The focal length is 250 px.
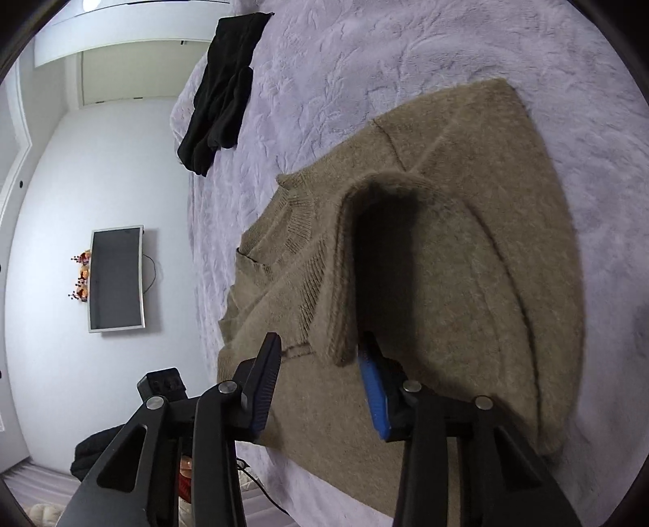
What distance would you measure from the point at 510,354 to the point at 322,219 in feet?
0.445

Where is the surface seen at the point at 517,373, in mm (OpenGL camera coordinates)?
(72, -36, -64)

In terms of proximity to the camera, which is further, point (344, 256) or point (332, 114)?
point (332, 114)

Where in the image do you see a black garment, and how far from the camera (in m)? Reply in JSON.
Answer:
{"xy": [219, 93], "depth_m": 0.405}

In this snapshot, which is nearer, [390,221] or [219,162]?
[390,221]

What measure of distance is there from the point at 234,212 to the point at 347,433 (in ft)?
1.047

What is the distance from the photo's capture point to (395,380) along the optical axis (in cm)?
8.1

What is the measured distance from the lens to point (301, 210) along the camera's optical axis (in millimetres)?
189

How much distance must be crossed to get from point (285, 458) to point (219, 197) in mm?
463

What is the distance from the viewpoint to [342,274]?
0.361 ft

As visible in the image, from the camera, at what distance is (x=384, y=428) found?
6.5 cm

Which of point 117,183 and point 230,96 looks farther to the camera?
point 117,183

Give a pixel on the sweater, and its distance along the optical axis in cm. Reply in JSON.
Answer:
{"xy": [466, 264], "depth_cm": 8.5}

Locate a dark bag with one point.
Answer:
[93,450]

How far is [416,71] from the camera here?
87mm

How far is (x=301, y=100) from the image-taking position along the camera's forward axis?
0.178 metres

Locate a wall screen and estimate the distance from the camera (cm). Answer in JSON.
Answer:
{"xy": [115, 279], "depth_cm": 119.0}

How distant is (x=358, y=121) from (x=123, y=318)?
1.634 meters

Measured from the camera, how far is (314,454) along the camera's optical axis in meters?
0.183

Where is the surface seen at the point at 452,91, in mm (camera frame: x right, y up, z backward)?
(59, 81, -76)

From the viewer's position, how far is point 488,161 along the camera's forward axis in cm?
7.1
